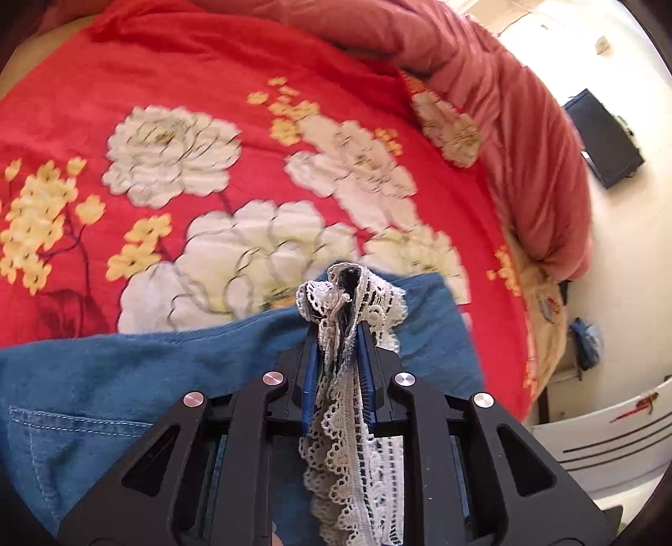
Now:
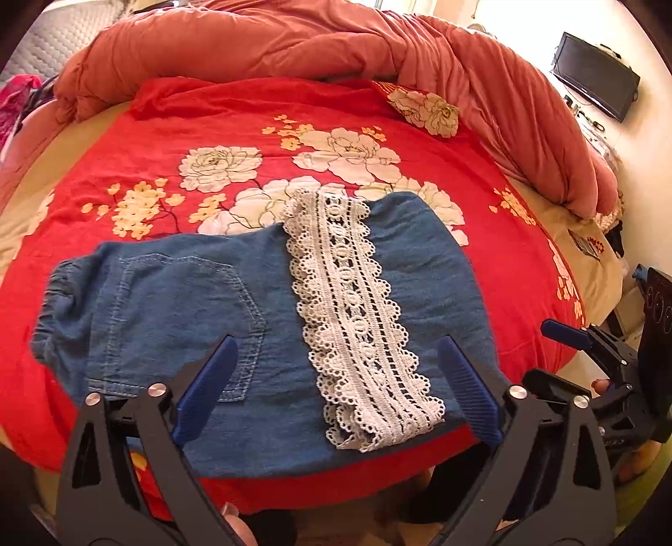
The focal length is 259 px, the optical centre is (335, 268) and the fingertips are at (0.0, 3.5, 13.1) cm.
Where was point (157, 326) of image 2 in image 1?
out of view
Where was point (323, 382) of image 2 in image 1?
out of view
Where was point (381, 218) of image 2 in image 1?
[412, 318]
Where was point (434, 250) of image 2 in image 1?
[464, 369]
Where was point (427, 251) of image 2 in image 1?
[456, 372]
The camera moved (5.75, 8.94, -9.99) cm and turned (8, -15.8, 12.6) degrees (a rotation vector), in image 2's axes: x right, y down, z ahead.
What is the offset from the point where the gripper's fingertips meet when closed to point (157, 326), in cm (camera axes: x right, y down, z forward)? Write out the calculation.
Same point in image 1: out of view, so can't triangulate
Depth by eye ≈ 12.4 cm
Right of the camera ≈ -10.5 cm
Down from the camera ≈ 3.5 cm
Offset = (right, down, depth) - fingertips = (-10.5, 3.5, 12.4) - (0.0, 3.5, 13.1) = (-10.5, 0.0, -0.7) cm
If I closed now, would that point be between the fingertips? no
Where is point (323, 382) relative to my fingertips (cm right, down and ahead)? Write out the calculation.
Same point in image 1: out of view, so can't triangulate
Depth by eye ≈ 14.5 cm
Right of the camera ≈ -0.7 cm
Down from the camera ≈ 6.9 cm
Offset = (right, down, depth) - fingertips = (-0.7, 6.9, 14.5) - (0.0, 3.5, 13.1) = (-0.7, 3.4, 1.4) cm
If I closed now, would that point be between the fingertips? no
